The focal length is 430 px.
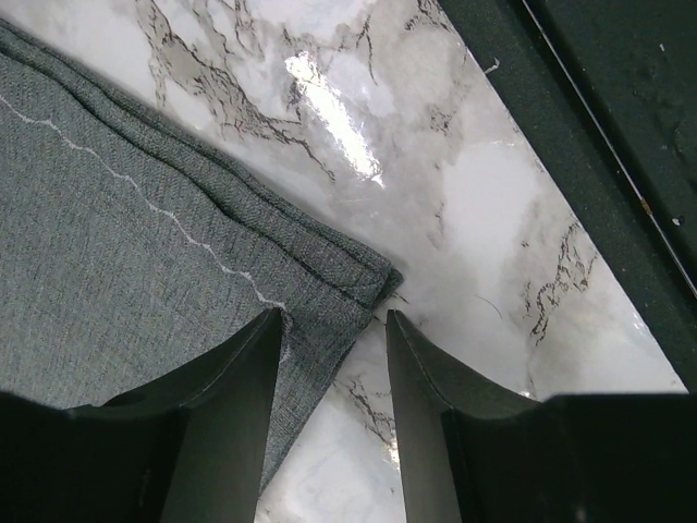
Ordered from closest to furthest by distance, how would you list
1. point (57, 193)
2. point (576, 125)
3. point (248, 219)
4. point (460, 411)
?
point (460, 411)
point (576, 125)
point (248, 219)
point (57, 193)

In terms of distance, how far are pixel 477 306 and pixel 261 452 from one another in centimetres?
8.5

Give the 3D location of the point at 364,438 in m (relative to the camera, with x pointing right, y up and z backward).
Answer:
(0.005, -0.070, -0.173)

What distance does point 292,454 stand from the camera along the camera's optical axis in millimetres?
184

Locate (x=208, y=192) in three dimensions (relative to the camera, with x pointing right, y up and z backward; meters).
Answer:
(-0.055, 0.029, -0.164)

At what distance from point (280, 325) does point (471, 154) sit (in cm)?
8.6

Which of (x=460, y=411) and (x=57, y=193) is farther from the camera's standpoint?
(x=57, y=193)

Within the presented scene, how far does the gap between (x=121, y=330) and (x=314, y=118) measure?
5.13 inches

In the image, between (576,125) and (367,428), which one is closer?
(576,125)

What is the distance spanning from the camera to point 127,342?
0.194 meters

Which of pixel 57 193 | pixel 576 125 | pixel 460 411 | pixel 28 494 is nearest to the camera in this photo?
pixel 28 494

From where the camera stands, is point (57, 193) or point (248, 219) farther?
point (57, 193)

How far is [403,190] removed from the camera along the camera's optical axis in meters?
0.149

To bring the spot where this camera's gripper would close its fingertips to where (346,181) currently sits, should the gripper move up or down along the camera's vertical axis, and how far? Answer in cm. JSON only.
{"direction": "up", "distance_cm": 4.9}

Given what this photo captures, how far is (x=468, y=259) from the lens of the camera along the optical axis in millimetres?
147

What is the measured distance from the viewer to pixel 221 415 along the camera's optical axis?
3.10 inches

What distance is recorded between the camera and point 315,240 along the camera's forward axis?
0.502 feet

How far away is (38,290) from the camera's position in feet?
0.666

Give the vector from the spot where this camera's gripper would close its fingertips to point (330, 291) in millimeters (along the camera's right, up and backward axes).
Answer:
(-1, 10, -4)

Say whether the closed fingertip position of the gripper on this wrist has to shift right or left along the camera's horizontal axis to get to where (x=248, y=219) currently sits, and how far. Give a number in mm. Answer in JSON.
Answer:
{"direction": "left", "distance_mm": 32}

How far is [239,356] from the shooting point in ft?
0.324

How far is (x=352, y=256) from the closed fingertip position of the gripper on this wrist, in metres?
0.023

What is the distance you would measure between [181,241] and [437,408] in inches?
5.41

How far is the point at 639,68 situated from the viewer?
0.400 ft

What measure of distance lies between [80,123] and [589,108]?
18.9 centimetres

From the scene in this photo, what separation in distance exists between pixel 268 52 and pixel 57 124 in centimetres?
9.8

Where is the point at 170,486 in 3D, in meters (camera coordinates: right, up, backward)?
(-0.026, -0.031, -0.060)
